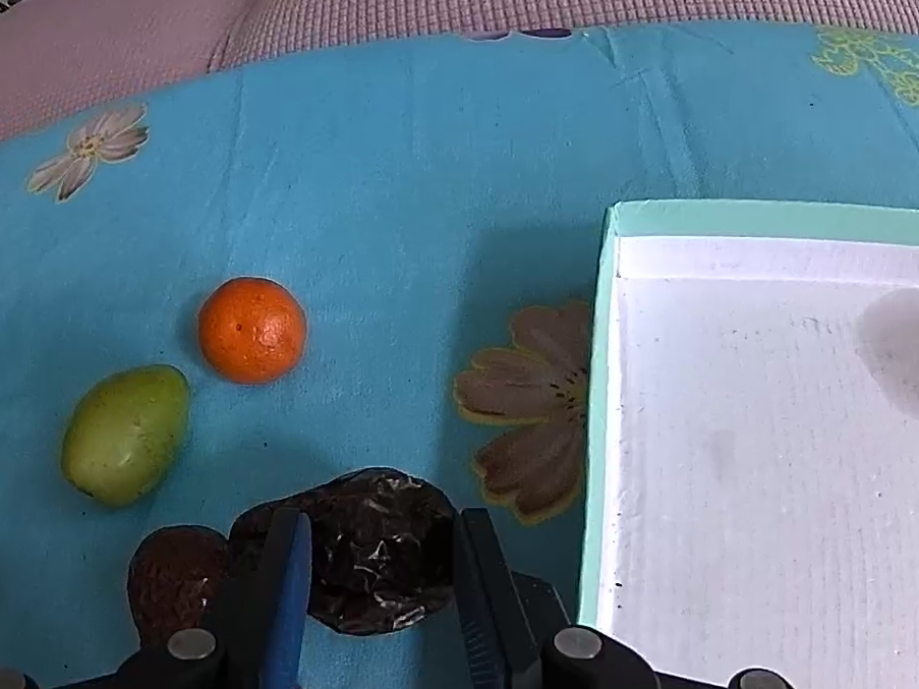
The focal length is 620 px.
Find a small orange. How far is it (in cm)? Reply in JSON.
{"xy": [250, 330], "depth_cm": 19.2}
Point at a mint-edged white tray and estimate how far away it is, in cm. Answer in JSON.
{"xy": [597, 440], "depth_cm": 13.2}
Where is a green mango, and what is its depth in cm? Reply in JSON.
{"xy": [126, 432], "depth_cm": 18.1}
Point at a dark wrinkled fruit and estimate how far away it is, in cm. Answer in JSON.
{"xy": [378, 564], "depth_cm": 11.5}
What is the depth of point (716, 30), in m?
0.241
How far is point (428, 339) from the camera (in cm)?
19.7
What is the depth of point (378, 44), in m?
0.298
